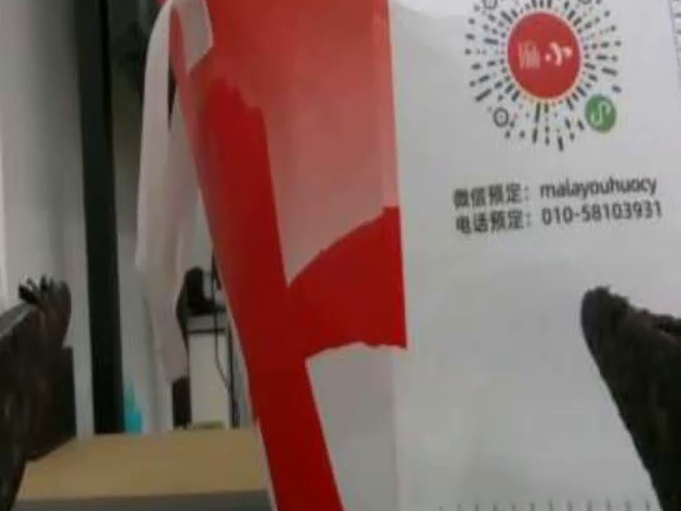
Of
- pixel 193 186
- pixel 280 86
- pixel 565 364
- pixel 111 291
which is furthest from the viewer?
pixel 111 291

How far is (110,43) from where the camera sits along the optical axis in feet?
3.040

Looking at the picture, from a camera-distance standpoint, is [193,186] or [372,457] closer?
[372,457]

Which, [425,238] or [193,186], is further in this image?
[193,186]

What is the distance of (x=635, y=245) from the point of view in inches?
7.35

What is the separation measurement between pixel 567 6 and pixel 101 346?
2.924 ft

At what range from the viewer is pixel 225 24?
0.800ft

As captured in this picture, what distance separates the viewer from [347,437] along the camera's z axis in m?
0.193

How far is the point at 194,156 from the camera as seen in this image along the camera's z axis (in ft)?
0.866

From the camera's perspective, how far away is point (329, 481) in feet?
0.652

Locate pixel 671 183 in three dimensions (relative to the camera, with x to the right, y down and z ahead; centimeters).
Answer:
(9.6, -1.6, 19.0)

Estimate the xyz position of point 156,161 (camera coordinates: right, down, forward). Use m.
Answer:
(-0.078, -0.030, 0.251)

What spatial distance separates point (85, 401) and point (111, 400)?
76 mm

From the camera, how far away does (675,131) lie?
194 millimetres

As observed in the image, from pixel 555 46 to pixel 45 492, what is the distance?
565 mm

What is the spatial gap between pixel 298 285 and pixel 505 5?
0.307 ft

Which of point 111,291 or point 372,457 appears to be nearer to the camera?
point 372,457

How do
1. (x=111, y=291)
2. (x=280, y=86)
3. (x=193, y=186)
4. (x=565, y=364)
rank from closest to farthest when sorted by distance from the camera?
(x=565, y=364), (x=280, y=86), (x=193, y=186), (x=111, y=291)

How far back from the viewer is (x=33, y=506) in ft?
1.733

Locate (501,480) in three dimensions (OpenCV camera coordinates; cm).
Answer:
(4.6, 4.9, 17.9)

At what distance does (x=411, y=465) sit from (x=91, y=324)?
881mm

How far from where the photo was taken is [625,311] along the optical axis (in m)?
0.116

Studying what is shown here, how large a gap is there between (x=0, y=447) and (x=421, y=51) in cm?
15.0
